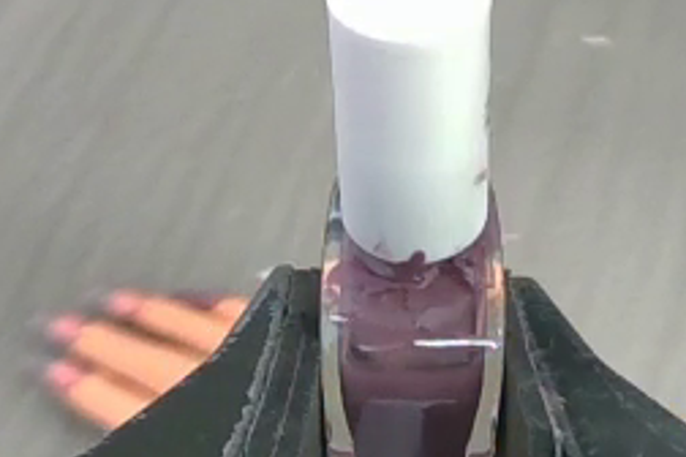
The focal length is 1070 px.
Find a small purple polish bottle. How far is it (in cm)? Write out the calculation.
Pixel: (415, 240)
Edges: (328, 232), (499, 232)
Size in pixels = 499 - 328 = 171 px
Physical size ≈ 1.9 cm
Distance = focal length * physical size / size in pixels = 1070 * 1.9 / 171 = 11.9 cm
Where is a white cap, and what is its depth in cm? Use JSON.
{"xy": [409, 6], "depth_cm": 9.8}
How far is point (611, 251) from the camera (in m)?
0.44
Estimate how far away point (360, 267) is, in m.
0.12
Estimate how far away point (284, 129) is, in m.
0.44
